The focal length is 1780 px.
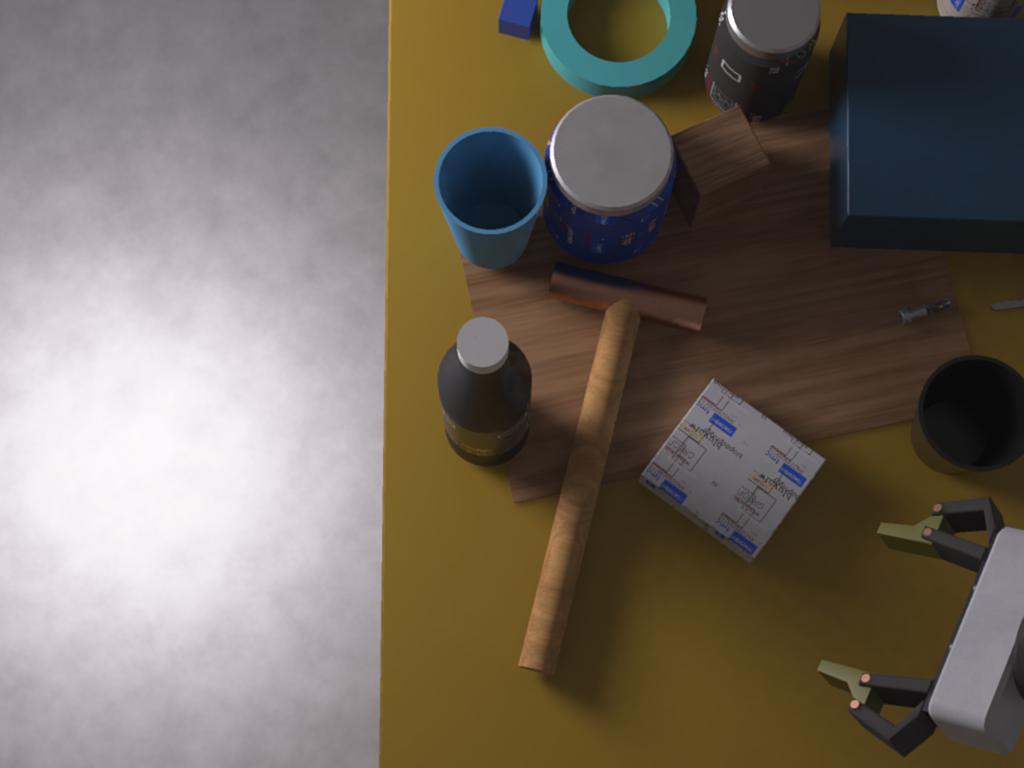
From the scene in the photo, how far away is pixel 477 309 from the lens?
127.9 centimetres

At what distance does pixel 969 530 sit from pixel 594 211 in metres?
0.352

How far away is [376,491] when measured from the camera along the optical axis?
2.139 m

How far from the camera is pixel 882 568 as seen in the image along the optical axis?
123.9cm

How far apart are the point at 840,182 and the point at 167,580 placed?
113.5cm

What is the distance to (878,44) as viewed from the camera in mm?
1250

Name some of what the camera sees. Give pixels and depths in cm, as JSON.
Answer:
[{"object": "hammer", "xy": [593, 434], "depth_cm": 123.2}, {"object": "jar", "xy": [761, 54], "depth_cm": 119.8}]

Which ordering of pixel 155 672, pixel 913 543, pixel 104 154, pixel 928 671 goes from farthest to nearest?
1. pixel 104 154
2. pixel 155 672
3. pixel 928 671
4. pixel 913 543

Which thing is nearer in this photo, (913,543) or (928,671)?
(913,543)

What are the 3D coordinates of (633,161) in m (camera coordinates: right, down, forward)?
(0.081, -0.148, 1.183)

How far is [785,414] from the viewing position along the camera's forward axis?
1262 mm

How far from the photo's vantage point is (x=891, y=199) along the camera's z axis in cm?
122.3

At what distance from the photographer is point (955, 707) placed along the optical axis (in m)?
0.876

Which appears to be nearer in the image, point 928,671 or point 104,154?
point 928,671

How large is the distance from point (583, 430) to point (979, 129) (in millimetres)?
345

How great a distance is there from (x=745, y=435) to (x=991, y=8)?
14.00 inches

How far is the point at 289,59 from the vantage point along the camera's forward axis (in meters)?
2.267

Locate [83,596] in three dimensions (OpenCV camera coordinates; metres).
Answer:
(-0.507, 0.251, 2.109)
